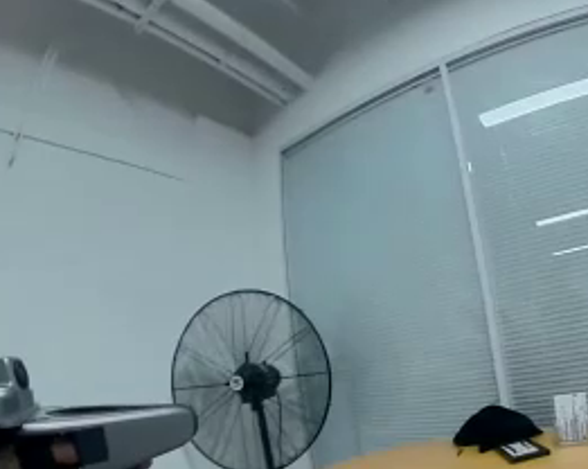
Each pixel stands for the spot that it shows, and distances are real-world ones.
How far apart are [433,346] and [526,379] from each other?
0.390 meters

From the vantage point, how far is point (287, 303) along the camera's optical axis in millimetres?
1530

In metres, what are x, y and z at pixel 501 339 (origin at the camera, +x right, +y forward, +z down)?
(0.700, 1.002, 0.360)

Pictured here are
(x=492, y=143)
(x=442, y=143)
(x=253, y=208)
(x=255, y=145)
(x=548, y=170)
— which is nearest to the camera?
(x=548, y=170)

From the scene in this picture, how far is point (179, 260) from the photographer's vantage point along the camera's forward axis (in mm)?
1764

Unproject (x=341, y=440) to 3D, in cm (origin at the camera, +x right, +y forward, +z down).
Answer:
(15.0, 142.8, 93.6)

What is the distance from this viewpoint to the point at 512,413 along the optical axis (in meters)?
0.785

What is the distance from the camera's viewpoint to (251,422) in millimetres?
1348

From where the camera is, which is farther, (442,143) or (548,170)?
(442,143)

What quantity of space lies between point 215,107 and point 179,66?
0.345 metres

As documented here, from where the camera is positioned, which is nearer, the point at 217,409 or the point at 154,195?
the point at 217,409

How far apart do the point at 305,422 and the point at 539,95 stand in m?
1.701

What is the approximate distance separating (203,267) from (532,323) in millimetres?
1523

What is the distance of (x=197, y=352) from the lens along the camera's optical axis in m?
1.370

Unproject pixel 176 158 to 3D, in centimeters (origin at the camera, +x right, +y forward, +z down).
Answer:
(-63.3, 200.3, -40.1)

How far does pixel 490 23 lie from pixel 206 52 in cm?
140.6

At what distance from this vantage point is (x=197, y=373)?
4.402 ft

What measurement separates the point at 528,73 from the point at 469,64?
294mm

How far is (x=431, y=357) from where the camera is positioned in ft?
3.919

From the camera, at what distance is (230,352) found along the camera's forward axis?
1.425m

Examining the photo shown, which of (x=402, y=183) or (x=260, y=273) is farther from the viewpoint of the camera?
(x=260, y=273)

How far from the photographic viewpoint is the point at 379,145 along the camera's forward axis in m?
1.659

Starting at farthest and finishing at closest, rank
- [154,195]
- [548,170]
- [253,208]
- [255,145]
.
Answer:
1. [255,145]
2. [253,208]
3. [154,195]
4. [548,170]
